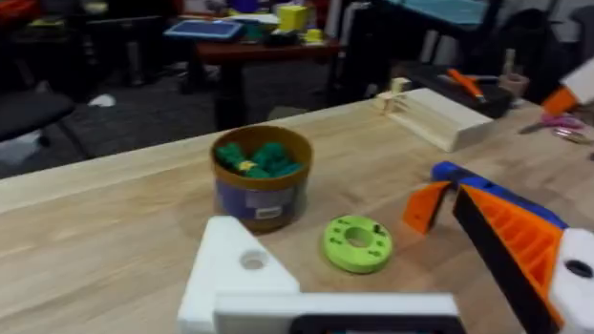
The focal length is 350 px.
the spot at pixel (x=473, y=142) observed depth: 0.7 meters.
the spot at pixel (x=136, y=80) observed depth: 3.1 meters.
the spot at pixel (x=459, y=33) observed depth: 1.7 meters.
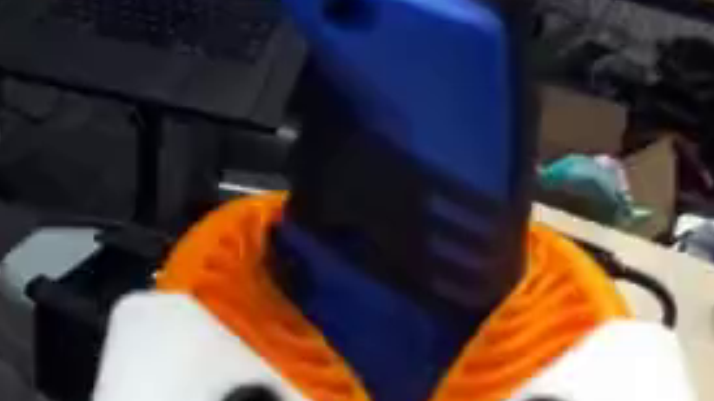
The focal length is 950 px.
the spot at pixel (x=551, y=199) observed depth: 1.0 meters.
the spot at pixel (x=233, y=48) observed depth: 1.1 meters.
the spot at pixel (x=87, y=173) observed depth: 2.3 meters.
